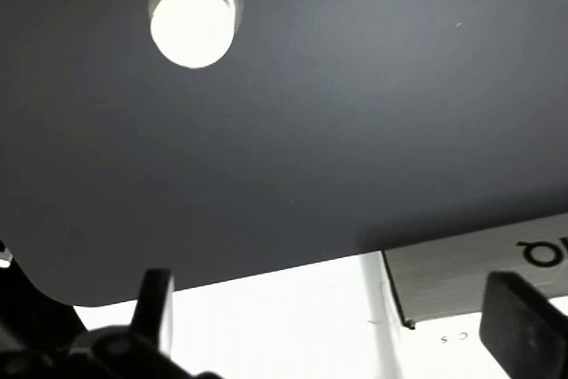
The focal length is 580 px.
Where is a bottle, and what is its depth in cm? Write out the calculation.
Pixel: (194, 6)
Edges: (148, 5), (242, 5)
Span in pixels = 242 - 148 = 94 px
True span ≈ 4.6 cm
Depth = focal length * true span / span in pixels = 580 * 4.6 / 94 = 28.4 cm
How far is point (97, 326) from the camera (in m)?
0.597
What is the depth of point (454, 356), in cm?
48.3
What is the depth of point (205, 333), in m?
0.605
